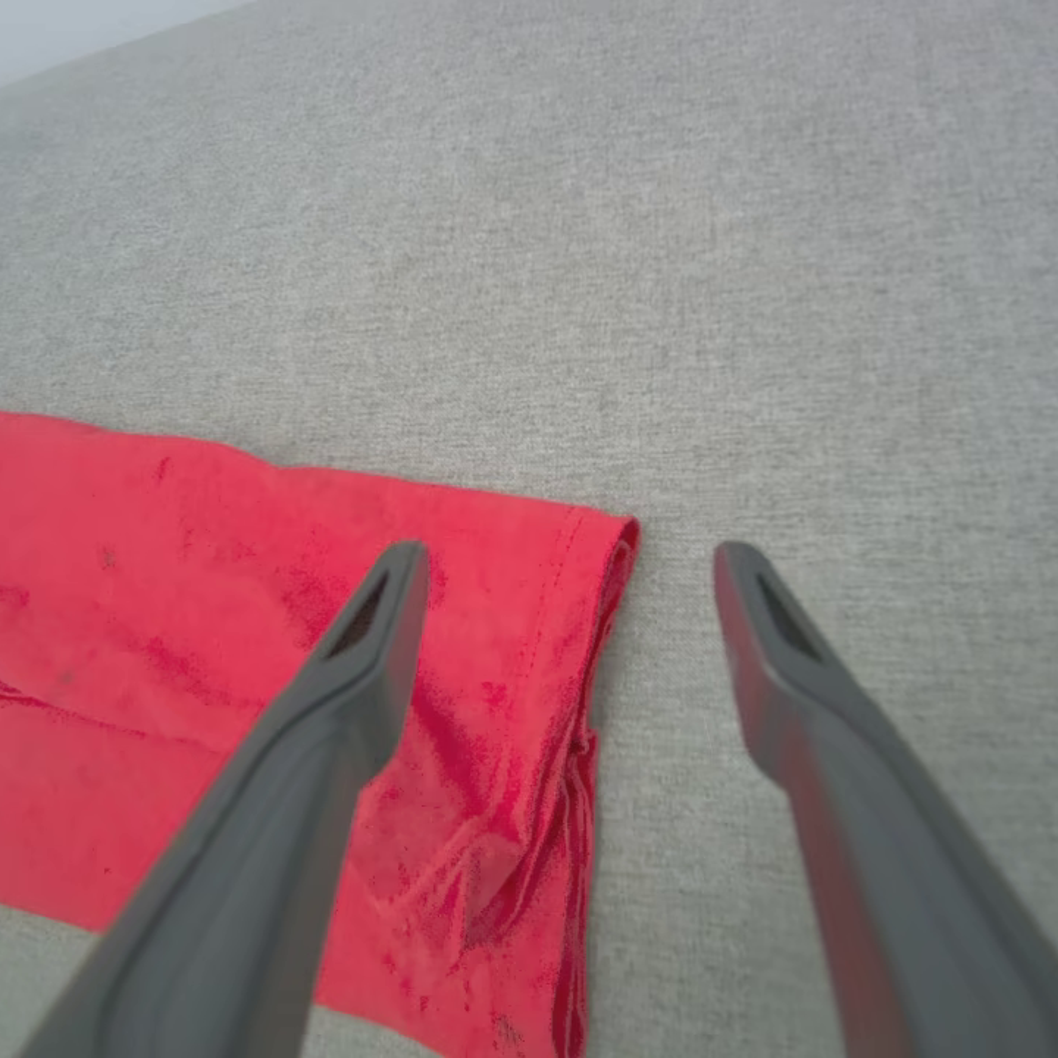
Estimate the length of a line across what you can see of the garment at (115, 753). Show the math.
Real size ≈ 14.4 cm
Edge pixels: (85, 925), (170, 438)
Apparent size = √((170 - 85)² + (925 - 438)²) = 494 px
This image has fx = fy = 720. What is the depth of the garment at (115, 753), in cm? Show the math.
Distance from the camera = focal length × real size / apparent size = 720 × 14.4 / 494 = 21.0 cm
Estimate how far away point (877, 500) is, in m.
0.181
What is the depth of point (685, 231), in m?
0.226
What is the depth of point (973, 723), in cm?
16.1
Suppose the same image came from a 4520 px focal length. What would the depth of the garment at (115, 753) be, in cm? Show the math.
Distance from the camera = focal length × real size / apparent size = 4520 × 14.4 / 494 = 131.8 cm
